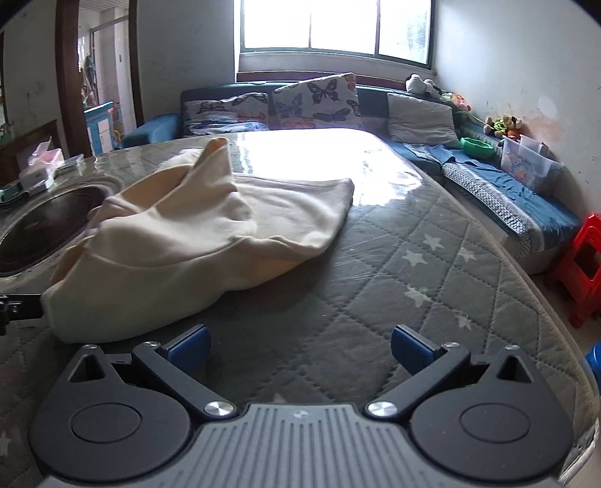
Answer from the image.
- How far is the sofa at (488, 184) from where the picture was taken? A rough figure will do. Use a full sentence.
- From the viewpoint of this photo, the sofa at (488, 184) is 1.2 m away.
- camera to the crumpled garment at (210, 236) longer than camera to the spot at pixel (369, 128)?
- Nope
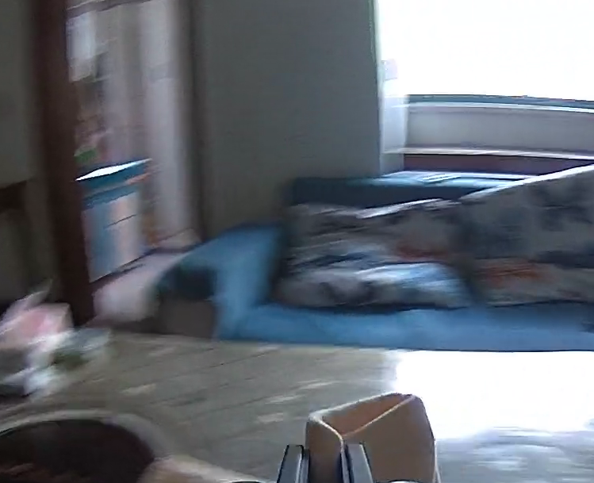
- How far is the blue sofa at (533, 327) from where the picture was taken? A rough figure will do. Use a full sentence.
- From the viewpoint of this photo, the blue sofa at (533, 327) is 1.6 m away.
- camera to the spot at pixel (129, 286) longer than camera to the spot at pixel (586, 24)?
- Yep
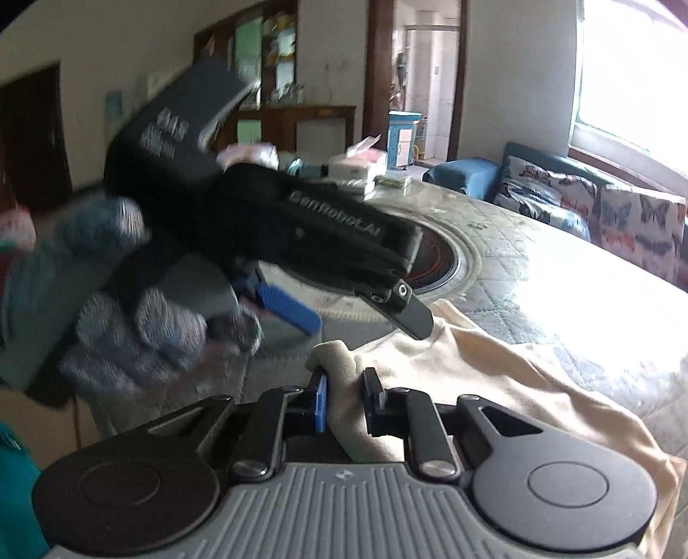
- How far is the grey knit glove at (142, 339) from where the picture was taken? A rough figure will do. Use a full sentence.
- From the viewpoint of this photo, the grey knit glove at (142, 339) is 0.1 m away.
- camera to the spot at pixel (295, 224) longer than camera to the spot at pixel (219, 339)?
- Nope
